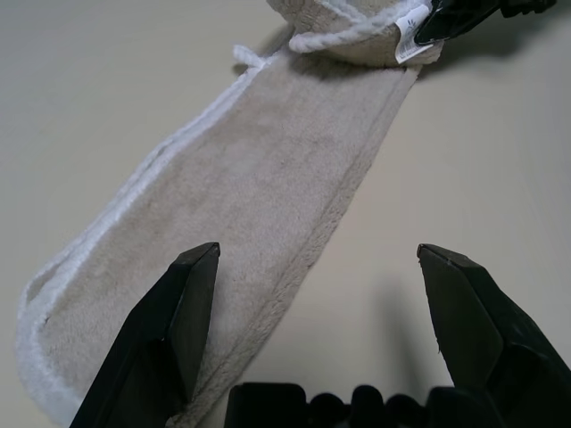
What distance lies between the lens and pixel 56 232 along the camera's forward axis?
209mm

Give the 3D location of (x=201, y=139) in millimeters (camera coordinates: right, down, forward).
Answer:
(-54, -49, 226)

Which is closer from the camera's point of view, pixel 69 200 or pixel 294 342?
pixel 294 342

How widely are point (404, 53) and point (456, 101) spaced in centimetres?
4.8

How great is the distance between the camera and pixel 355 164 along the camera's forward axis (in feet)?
0.68

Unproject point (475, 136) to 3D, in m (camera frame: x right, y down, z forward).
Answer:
(0.117, -0.049, 0.216)

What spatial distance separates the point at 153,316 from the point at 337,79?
0.720ft

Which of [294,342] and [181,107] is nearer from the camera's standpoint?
[294,342]

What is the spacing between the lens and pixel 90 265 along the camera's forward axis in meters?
0.18

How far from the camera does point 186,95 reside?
27.9 centimetres

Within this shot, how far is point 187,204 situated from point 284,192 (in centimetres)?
5.4

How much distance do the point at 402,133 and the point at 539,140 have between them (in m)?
0.08

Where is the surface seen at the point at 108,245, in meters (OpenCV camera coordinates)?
(-0.092, 0.015, 0.183)

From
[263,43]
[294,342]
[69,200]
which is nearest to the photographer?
[294,342]

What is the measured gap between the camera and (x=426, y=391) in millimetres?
137

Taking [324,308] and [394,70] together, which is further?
[394,70]

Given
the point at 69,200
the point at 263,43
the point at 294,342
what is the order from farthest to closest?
1. the point at 263,43
2. the point at 69,200
3. the point at 294,342

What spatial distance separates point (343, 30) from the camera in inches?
9.30

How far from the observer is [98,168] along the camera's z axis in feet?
0.78

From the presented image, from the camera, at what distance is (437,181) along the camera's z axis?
19.9 centimetres

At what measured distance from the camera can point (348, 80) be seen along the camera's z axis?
0.816 ft

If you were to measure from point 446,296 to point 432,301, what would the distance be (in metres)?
0.01

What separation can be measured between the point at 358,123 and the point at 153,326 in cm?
18.6
